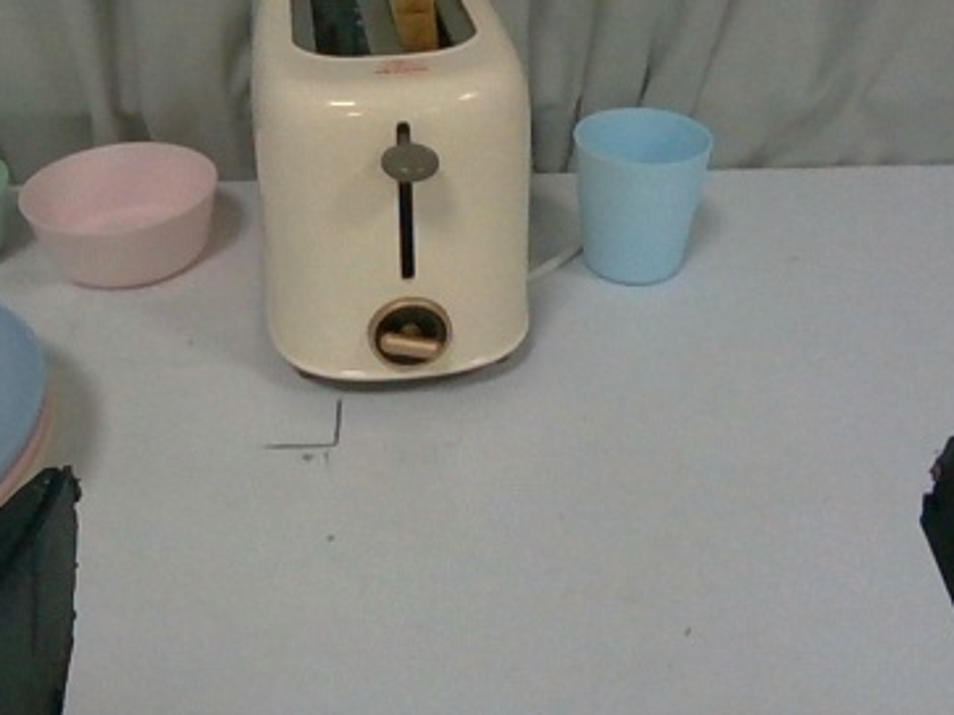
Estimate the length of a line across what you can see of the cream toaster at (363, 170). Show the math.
True size ≈ 12.5 cm
Edges: (257, 178), (530, 160)
Size in the image = √((530 - 257)² + (178 - 160)²) = 274 px
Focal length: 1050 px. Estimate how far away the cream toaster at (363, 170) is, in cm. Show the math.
Distance from the camera = focal length × true size / size in the image = 1050 × 12.5 / 274 = 47.9 cm
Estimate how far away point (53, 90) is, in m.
0.676
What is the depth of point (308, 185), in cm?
46.1
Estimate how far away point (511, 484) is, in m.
0.455
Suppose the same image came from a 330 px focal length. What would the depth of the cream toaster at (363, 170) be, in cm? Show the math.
Distance from the camera = focal length × true size / size in the image = 330 × 12.5 / 274 = 15.1 cm
